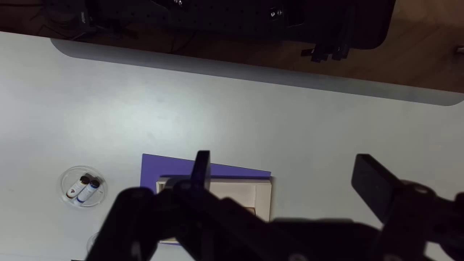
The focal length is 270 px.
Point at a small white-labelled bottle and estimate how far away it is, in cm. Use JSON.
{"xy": [91, 187], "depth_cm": 65.8}
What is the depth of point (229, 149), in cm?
66.4
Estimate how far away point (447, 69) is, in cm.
156.3
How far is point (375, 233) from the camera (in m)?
0.089
